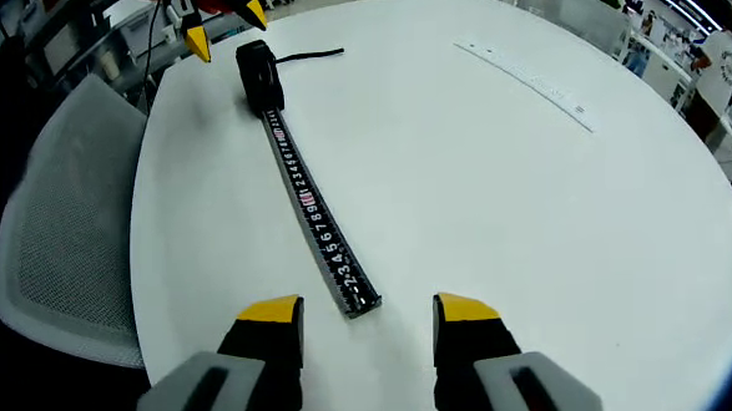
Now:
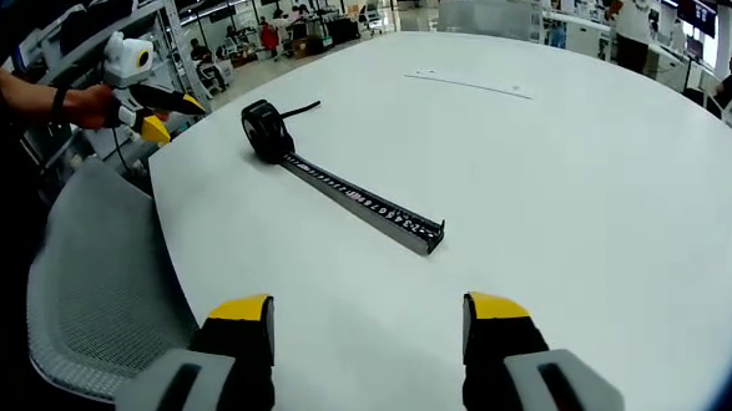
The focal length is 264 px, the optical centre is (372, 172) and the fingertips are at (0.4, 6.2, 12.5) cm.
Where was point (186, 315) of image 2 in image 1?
[127, 277]
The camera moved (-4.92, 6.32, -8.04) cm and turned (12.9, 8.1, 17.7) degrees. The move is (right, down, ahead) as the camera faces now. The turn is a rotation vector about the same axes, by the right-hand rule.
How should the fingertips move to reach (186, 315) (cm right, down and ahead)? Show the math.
In image 1: (127, 277)
Lens distortion: too large to triangulate
Estimated depth: about 21.0 cm
Right of the camera: about -20.9 cm
Down from the camera: about 16.2 cm
From the fingertips = (right, down, depth) - fingertips = (-20.9, 16.2, 21.0) - (0.4, 6.2, 12.5) = (-21.3, 10.0, 8.5) cm
Between the fingers? no
